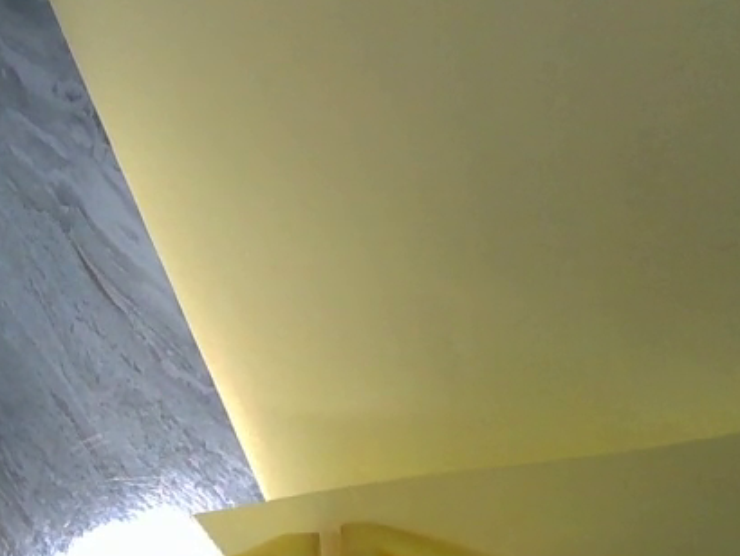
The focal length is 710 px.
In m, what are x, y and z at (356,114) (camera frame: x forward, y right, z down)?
(0.099, -0.002, -0.023)

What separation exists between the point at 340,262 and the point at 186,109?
43 mm

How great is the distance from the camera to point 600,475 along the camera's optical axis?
0.284 feet

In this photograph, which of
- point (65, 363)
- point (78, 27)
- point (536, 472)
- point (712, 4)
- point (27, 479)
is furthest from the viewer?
point (27, 479)

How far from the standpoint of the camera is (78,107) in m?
0.15

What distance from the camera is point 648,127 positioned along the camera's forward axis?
2.94 inches

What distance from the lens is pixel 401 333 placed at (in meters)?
0.10

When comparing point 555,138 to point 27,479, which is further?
point 27,479

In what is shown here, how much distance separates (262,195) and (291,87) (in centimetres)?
1.9

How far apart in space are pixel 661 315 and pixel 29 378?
0.20 m

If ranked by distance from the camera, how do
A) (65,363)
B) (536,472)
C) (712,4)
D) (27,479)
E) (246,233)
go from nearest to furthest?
1. (712,4)
2. (536,472)
3. (246,233)
4. (65,363)
5. (27,479)

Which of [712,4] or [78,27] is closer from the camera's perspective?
[712,4]

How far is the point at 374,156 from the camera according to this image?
9.9 cm

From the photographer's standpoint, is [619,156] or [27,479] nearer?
[619,156]

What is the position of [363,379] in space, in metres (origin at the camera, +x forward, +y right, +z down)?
(0.111, -0.001, 0.016)

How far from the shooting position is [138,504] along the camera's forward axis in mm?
185

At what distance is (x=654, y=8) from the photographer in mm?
72

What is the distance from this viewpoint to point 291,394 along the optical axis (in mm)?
124

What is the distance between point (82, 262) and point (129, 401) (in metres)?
0.04

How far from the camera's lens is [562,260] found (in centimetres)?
8.4

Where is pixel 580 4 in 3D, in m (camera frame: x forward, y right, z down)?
(0.076, 0.022, -0.029)

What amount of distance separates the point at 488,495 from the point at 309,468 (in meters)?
0.04

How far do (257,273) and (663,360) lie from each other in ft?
0.22
